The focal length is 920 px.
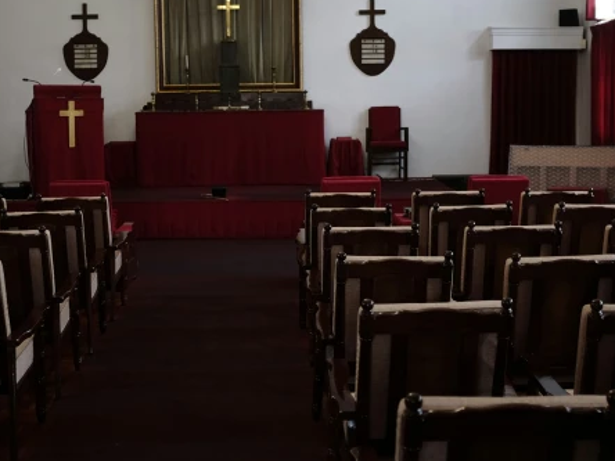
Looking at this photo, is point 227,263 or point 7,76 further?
point 7,76

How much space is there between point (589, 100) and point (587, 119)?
0.94ft

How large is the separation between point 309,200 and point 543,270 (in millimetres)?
2972

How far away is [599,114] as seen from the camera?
1256 cm

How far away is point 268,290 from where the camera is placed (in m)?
7.24

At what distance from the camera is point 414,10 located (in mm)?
13087

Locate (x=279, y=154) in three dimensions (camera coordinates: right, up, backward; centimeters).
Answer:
(-37, 99, -1198)

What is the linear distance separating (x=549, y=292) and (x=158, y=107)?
9830 millimetres

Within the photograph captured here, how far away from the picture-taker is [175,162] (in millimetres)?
11883

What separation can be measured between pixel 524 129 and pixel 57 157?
6771 mm

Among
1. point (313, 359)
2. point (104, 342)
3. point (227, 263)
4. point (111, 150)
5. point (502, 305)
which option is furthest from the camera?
point (111, 150)

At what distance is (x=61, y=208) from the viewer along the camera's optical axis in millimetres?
6005

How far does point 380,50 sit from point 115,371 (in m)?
8.98

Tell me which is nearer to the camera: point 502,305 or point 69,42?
point 502,305

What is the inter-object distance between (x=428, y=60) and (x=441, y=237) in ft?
27.2

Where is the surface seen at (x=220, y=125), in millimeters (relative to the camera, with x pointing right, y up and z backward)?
(-1119, 1358, -11864)

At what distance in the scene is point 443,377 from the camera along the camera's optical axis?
110 inches

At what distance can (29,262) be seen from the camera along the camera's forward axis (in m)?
4.26

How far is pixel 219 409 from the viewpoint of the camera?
445 centimetres

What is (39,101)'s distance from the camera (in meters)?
9.71

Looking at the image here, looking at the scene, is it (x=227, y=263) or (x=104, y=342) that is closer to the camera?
(x=104, y=342)

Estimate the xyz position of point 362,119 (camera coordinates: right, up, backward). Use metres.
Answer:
(0.78, 1.59, -13.26)

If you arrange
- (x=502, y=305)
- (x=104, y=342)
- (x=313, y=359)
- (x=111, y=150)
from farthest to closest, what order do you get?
(x=111, y=150) > (x=104, y=342) > (x=313, y=359) > (x=502, y=305)
